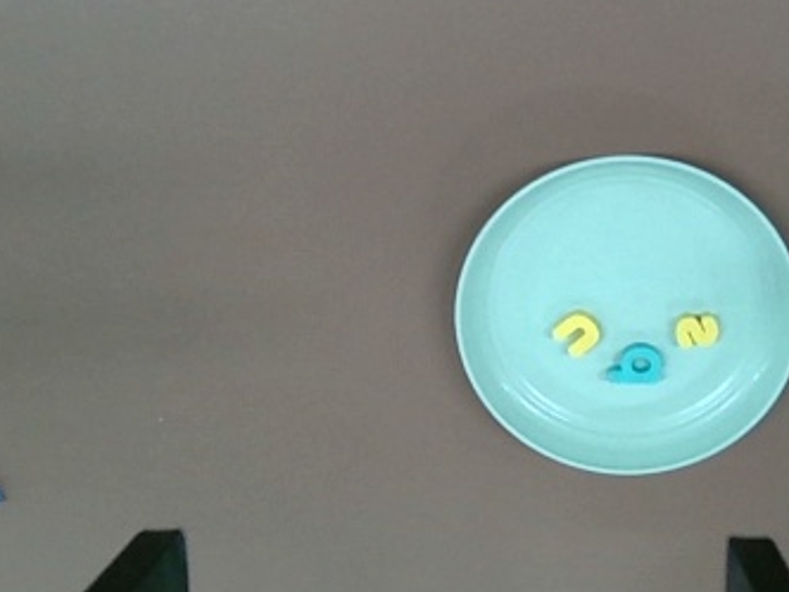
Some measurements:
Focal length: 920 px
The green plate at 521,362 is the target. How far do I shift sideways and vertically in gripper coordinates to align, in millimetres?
12 right, 72 down
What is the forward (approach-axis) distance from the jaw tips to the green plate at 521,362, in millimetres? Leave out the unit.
393
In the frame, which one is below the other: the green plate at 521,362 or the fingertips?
the fingertips
